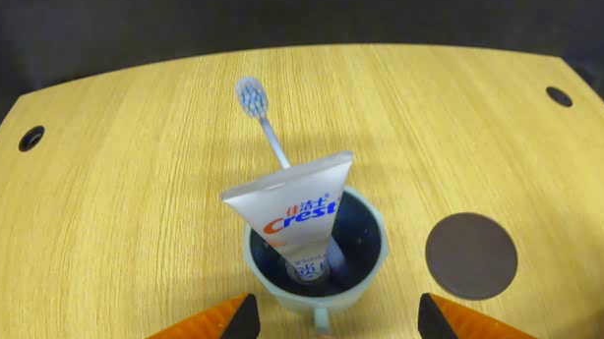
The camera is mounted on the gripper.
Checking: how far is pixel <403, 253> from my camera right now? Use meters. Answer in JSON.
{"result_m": 0.261}
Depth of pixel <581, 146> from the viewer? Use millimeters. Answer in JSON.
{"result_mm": 327}
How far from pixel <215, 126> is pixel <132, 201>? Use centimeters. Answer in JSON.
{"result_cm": 14.7}
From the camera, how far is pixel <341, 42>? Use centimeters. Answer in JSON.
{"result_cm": 47.1}
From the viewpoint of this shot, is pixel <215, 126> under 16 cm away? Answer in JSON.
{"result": false}
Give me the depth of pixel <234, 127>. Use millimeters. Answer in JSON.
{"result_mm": 379}
